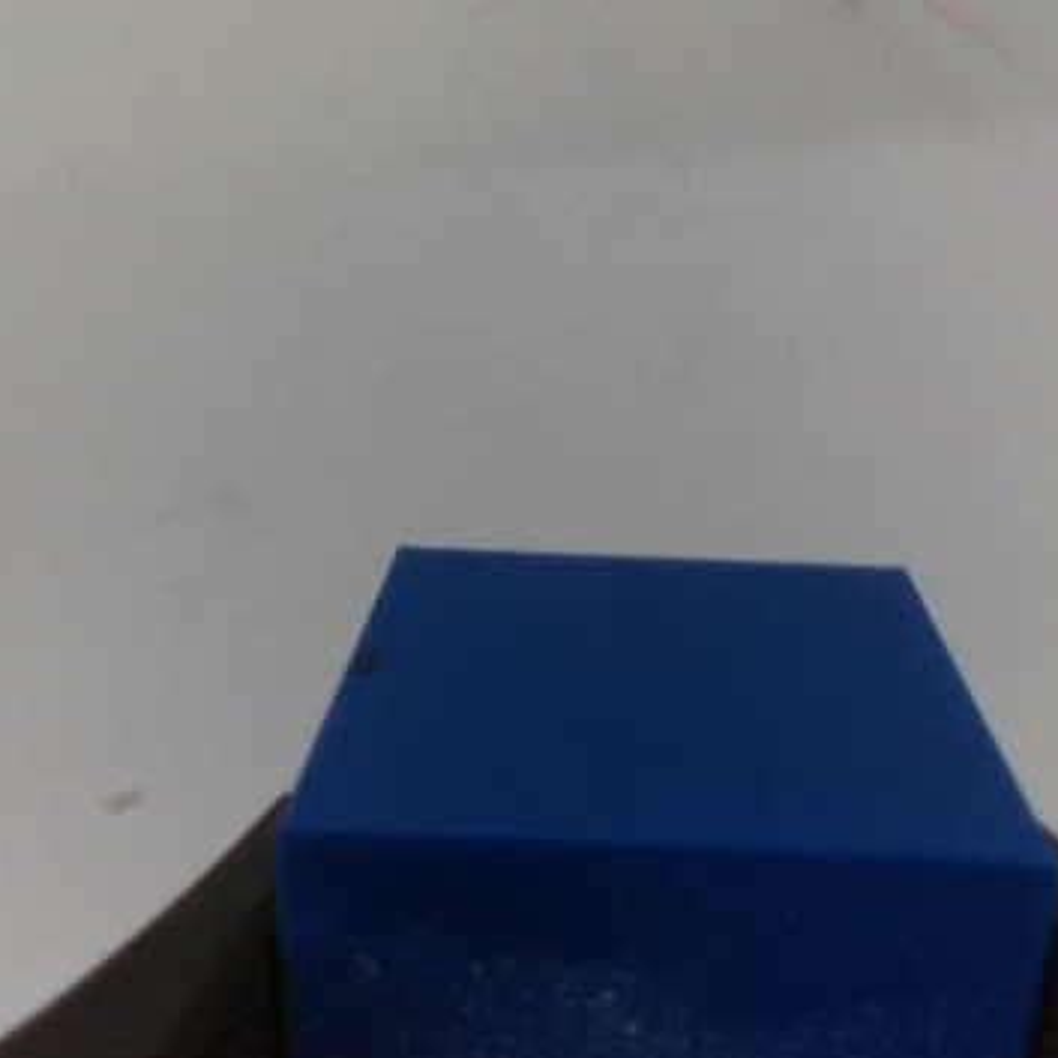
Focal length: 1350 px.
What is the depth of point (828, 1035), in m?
0.096
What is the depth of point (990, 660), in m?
0.240
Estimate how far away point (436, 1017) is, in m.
0.096
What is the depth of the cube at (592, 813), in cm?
9.6
